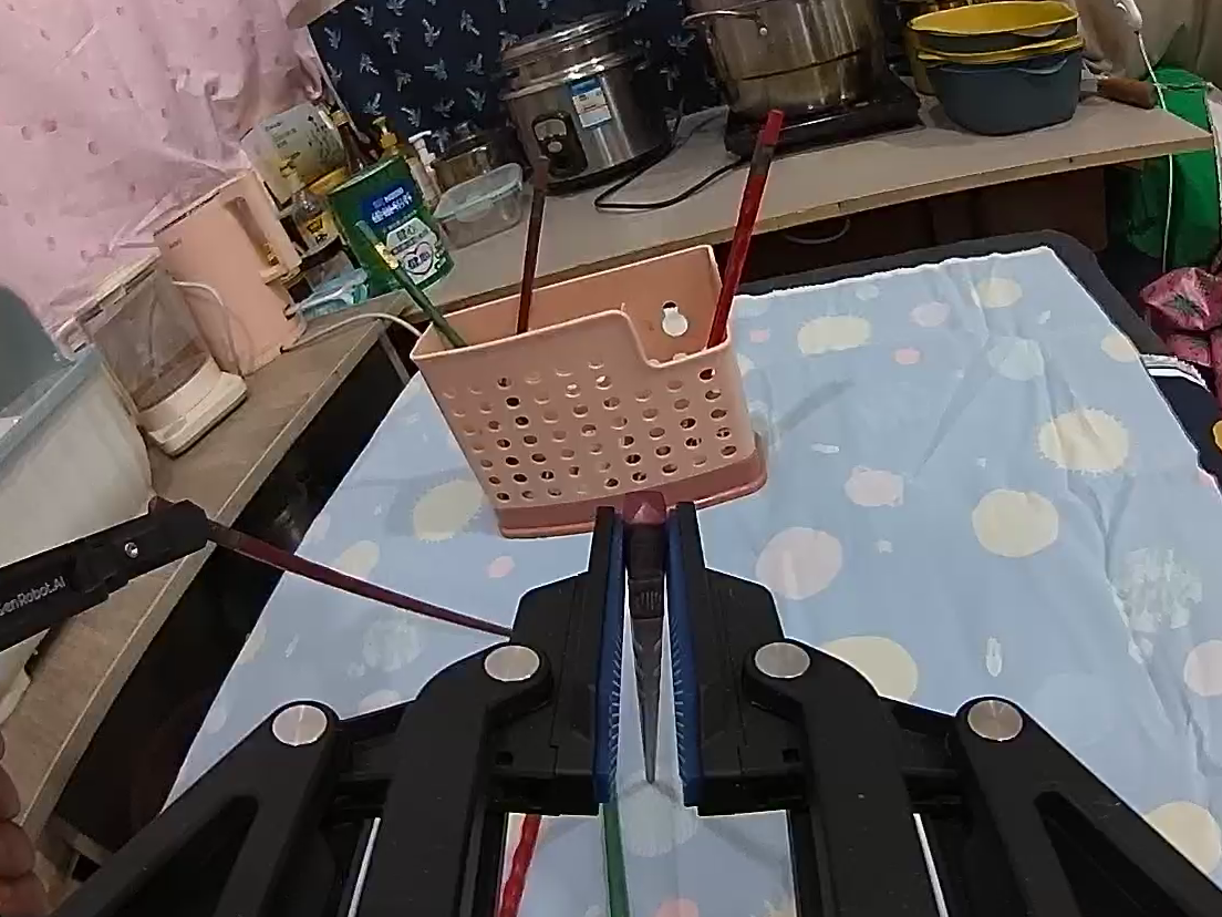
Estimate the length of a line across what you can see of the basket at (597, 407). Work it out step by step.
Actual size ~ 17.9 cm
Edges: (457, 438), (737, 366)
Size in pixels = sqrt((737 - 457)**2 + (438 - 366)**2) = 289 px
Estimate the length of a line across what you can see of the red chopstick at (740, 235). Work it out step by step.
Actual size ~ 14.5 cm
Edges: (710, 347), (775, 108)
Size in pixels = sqrt((775 - 710)**2 + (347 - 108)**2) = 248 px
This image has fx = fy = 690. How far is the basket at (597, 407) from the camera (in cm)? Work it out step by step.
Distance from the camera = focal length * actual size / size in pixels = 690 * 17.9 / 289 = 42.7 cm
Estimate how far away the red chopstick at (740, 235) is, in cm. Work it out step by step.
Distance from the camera = focal length * actual size / size in pixels = 690 * 14.5 / 248 = 40.3 cm
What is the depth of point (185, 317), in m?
0.777
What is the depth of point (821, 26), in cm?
81.8
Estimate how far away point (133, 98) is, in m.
0.819
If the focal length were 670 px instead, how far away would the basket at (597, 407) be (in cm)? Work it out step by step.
Distance from the camera = focal length * actual size / size in pixels = 670 * 17.9 / 289 = 41.5 cm
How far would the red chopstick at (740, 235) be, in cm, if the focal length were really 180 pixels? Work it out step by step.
Distance from the camera = focal length * actual size / size in pixels = 180 * 14.5 / 248 = 10.5 cm
